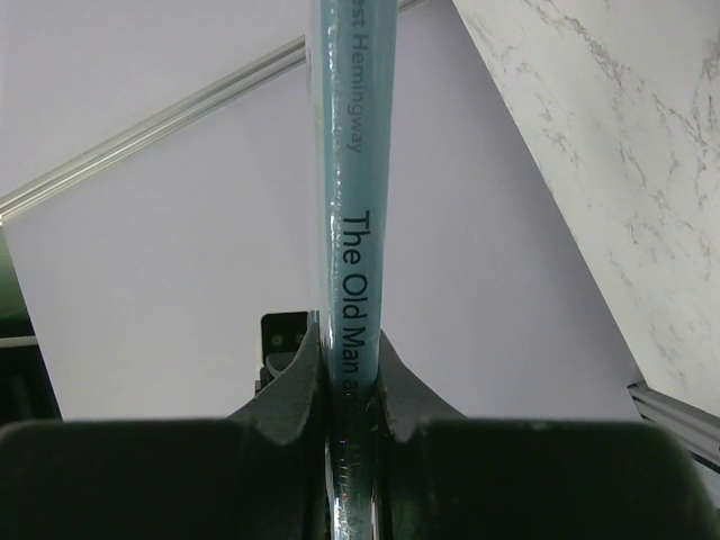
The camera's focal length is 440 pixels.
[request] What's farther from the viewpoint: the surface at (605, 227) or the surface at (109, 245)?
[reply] The surface at (109, 245)
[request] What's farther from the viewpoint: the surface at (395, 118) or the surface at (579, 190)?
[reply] The surface at (395, 118)
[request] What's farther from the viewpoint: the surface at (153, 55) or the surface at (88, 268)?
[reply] The surface at (88, 268)
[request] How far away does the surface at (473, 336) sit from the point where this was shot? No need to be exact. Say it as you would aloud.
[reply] Twenty-eight inches
